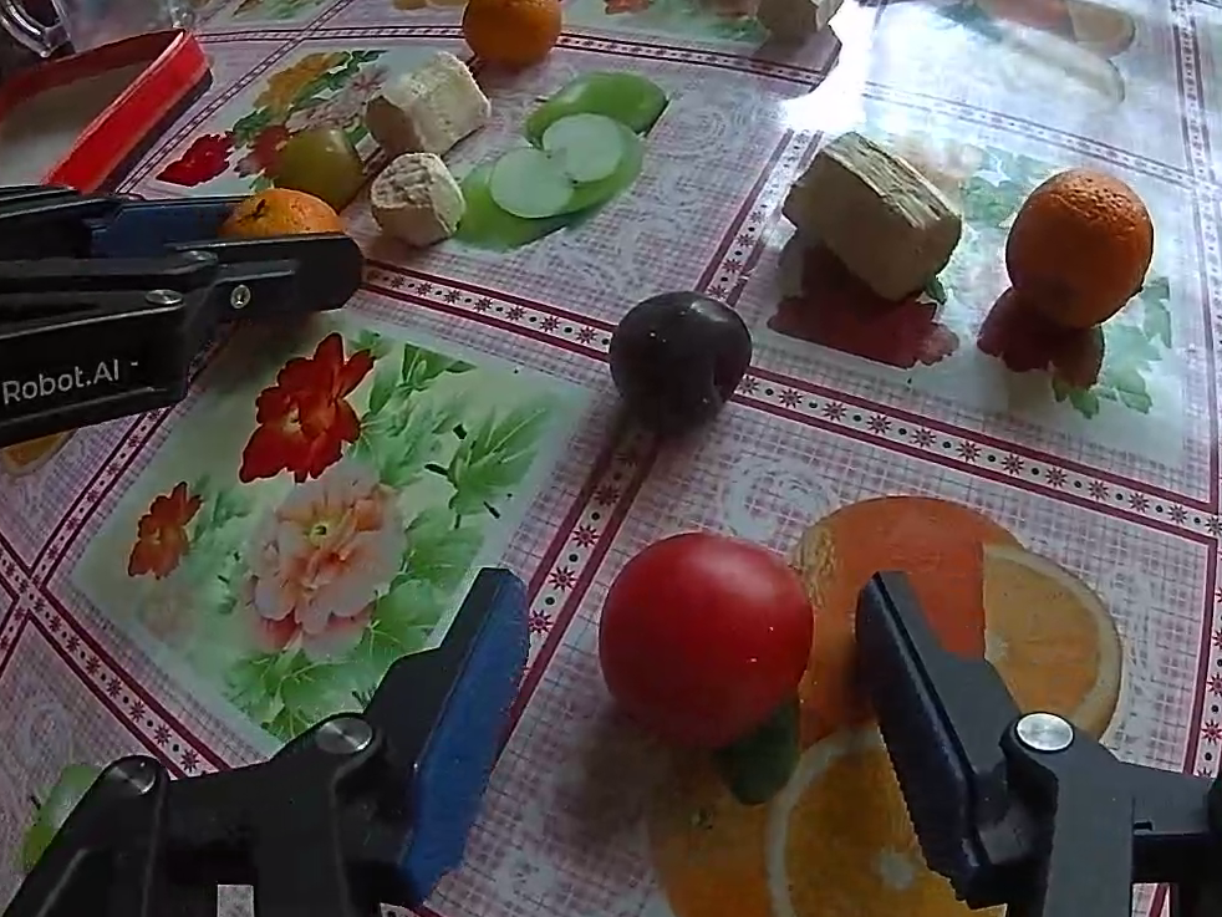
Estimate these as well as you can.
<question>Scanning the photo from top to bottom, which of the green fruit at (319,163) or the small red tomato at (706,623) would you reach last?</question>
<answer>the small red tomato</answer>
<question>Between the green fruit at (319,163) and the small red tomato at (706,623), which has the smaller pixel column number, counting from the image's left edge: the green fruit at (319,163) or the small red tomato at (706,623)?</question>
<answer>the green fruit</answer>
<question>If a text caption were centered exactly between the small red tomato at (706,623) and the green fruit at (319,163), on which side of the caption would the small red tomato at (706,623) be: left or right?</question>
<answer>right</answer>
